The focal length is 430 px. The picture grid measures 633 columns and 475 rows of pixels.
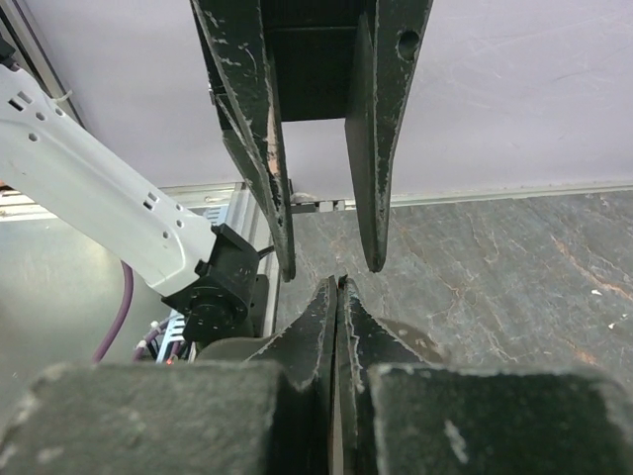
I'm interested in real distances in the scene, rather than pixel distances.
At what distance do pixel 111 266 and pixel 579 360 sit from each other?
1.932 feet

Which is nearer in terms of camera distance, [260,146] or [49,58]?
[260,146]

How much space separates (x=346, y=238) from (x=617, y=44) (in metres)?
0.45

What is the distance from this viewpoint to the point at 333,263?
1.854ft

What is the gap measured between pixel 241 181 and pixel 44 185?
0.41 metres

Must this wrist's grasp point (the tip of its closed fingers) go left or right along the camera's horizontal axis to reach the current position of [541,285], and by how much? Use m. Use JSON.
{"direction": "right", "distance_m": 0.265}

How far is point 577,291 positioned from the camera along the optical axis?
487 mm

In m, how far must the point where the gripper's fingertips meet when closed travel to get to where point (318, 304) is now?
0.04

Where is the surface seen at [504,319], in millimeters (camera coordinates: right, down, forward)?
(214, 93, 472)

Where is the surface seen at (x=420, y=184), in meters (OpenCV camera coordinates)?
(0.176, -0.088, 0.707)

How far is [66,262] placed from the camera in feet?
2.04

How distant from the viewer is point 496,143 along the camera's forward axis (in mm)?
650

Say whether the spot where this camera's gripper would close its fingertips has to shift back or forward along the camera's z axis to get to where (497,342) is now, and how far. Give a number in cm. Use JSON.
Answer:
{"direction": "forward", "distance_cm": 30.3}

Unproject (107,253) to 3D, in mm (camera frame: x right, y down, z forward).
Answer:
(-296, 23, 625)

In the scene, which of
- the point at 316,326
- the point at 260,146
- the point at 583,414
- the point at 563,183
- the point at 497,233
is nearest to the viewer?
the point at 583,414

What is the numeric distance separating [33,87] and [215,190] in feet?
1.33

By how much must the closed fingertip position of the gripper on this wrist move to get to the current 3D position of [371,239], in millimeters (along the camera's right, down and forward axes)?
(13, -16, 10)

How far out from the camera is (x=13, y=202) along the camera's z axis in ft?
2.44

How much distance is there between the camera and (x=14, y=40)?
549 mm

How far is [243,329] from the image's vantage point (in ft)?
1.41

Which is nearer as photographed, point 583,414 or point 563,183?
point 583,414

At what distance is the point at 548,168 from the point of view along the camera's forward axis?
677 mm

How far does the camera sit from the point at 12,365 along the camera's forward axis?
0.50m

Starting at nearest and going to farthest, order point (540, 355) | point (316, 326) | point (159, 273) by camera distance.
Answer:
point (316, 326)
point (159, 273)
point (540, 355)

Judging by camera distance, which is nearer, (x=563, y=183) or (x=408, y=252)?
(x=408, y=252)

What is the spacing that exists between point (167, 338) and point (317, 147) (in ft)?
1.15

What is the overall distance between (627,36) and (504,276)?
1.177ft
